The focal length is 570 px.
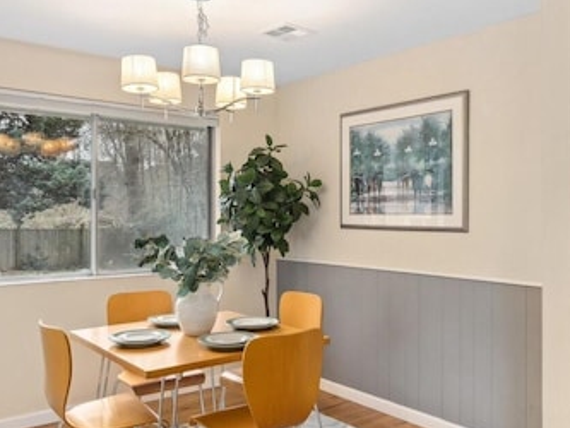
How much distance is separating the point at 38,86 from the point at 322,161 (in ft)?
6.57

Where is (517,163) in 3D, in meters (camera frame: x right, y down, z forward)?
(1.28, -0.28, 3.08)

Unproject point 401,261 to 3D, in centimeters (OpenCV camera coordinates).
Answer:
(77, 31, 376)

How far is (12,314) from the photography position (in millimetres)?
3638

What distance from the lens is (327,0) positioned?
2.87 metres

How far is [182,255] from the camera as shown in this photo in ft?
9.04

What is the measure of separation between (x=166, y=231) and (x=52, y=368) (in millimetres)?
2047

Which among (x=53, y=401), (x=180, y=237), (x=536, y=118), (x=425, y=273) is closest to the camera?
(x=53, y=401)

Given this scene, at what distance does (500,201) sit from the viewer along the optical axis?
3.17m

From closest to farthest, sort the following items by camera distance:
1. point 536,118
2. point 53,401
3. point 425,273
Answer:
point 53,401
point 536,118
point 425,273

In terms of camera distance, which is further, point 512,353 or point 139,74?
point 512,353

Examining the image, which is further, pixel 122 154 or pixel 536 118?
pixel 122 154

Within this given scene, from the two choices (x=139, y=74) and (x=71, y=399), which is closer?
(x=139, y=74)

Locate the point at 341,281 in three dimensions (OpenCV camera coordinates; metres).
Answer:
(0.42, 0.49, 4.19)

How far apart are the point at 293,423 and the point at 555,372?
106 centimetres

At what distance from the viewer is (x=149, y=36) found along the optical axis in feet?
11.4

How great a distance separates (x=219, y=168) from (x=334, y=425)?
2.10 meters

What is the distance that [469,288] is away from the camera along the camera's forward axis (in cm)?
330

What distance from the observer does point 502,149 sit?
3.16 metres

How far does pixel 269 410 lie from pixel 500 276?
1.63 metres

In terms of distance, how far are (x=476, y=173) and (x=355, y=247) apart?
1.13 meters

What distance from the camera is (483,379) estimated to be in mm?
3201

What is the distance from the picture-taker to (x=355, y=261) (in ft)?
13.5
